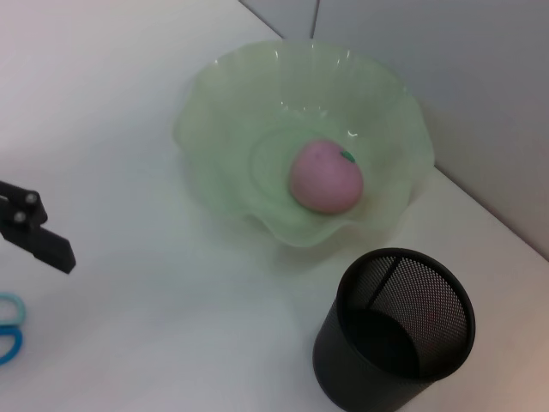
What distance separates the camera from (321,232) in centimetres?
39.6

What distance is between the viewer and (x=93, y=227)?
42.5 cm

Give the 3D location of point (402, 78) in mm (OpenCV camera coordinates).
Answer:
(110, -116, 471)

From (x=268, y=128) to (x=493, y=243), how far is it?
0.749ft

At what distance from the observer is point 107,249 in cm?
41.6

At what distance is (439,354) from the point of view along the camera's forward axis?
0.34 meters

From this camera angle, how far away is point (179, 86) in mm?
521

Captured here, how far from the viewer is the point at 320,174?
42.1 centimetres

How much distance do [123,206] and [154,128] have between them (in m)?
0.09

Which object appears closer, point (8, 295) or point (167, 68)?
point (8, 295)

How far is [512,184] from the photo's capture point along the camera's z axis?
17.37 inches

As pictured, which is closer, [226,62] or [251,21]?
[226,62]

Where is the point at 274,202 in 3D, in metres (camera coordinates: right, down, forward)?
(-0.006, -0.005, 0.456)

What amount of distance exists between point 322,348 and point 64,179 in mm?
261

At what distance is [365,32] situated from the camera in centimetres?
47.6

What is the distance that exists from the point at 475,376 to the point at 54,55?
484 millimetres

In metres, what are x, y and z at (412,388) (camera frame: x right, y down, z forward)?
(0.075, 0.103, 0.298)

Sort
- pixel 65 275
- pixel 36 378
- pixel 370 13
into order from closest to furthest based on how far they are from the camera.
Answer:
pixel 36 378, pixel 65 275, pixel 370 13

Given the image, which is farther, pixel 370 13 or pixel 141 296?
pixel 370 13

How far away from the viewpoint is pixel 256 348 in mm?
386

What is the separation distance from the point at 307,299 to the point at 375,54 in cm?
23.5

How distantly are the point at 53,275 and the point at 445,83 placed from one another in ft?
1.15

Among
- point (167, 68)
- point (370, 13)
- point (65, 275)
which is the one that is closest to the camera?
point (65, 275)
